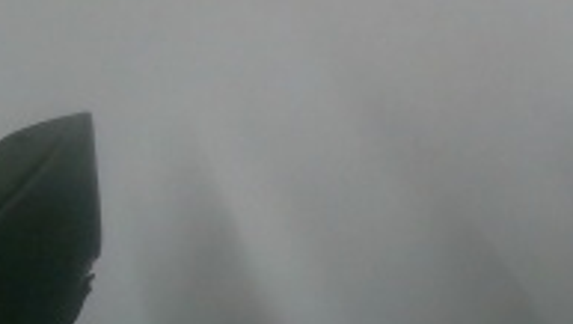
Roughly how far is the spot at pixel (x=126, y=206) from the spot at pixel (x=117, y=197) in the actual scene?
=> 0.3 centimetres
How far off is the spot at pixel (x=167, y=1) from whoever took this picture?
=> 17.3 centimetres
Tell me the distance between the camera and the spot at pixel (x=117, y=197).
=> 14.3 centimetres
